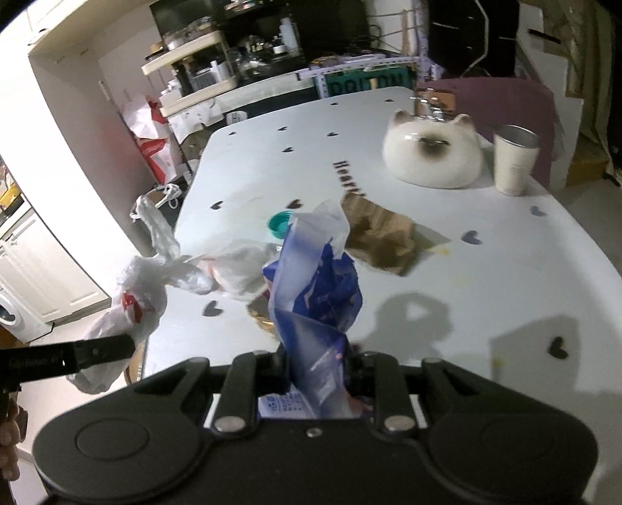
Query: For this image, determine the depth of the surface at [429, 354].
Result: 0.265 m
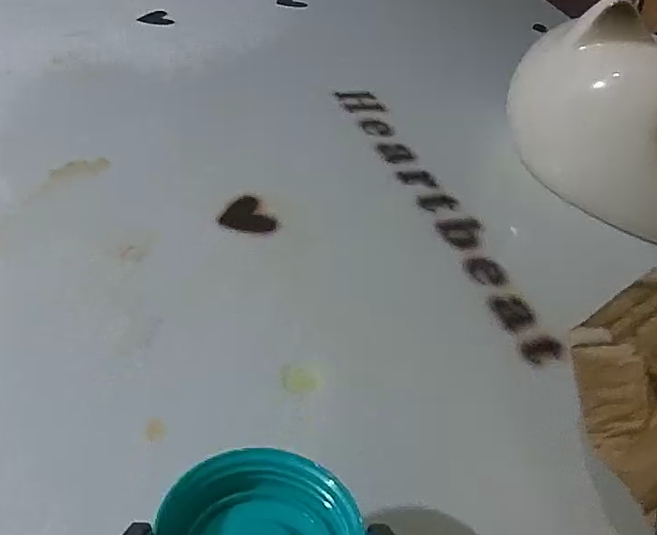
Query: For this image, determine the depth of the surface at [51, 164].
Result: 0.303 m
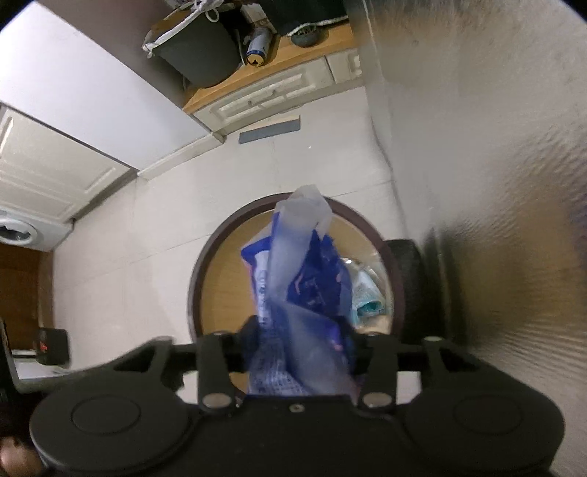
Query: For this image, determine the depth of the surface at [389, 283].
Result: 0.239 m
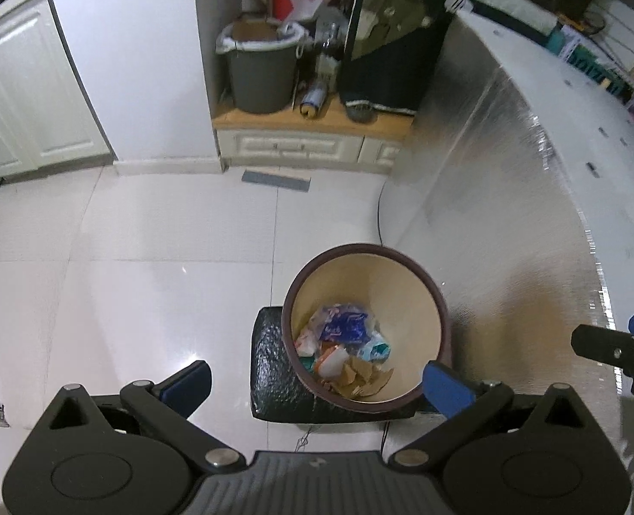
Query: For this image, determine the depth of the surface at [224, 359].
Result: 0.841 m
